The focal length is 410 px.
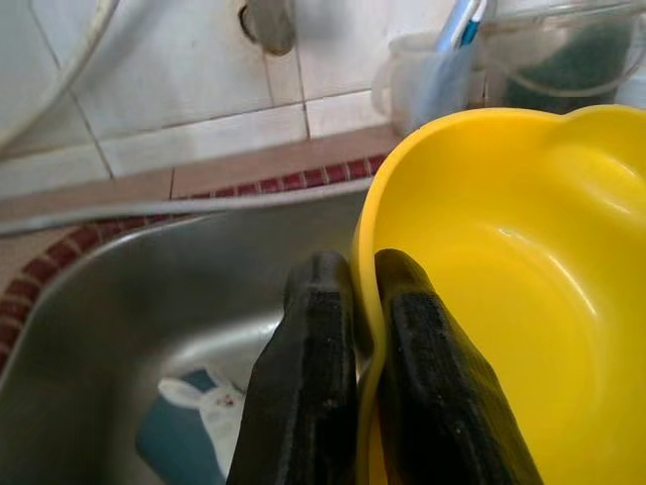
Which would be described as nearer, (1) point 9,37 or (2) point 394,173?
(2) point 394,173

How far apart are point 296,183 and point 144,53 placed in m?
0.158

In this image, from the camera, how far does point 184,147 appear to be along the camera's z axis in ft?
1.222

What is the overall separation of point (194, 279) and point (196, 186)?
8.0 centimetres

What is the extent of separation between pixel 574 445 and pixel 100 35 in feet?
1.202

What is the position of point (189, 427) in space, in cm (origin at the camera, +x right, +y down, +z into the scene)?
(-9.2, 12.4, 26.8)

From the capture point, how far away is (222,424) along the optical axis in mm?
270

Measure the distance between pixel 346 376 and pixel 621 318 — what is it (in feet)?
0.419

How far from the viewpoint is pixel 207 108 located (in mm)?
360

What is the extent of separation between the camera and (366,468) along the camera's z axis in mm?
68

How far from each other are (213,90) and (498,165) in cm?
28.8

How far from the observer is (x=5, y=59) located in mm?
299

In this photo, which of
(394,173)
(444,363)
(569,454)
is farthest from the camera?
(569,454)

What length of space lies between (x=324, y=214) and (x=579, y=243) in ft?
0.732

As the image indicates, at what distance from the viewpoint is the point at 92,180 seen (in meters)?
0.367

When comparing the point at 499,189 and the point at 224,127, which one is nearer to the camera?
the point at 499,189

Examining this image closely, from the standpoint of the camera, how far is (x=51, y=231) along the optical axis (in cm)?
31.0

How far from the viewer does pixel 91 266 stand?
0.295 metres

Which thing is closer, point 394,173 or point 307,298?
point 307,298

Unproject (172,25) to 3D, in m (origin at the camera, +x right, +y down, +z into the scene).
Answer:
(-0.122, -0.168, 0.316)

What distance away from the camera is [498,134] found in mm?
124

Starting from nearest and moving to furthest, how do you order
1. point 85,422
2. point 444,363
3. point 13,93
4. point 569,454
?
point 444,363 → point 569,454 → point 85,422 → point 13,93

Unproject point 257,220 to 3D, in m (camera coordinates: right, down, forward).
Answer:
(-0.057, -0.017, 0.335)
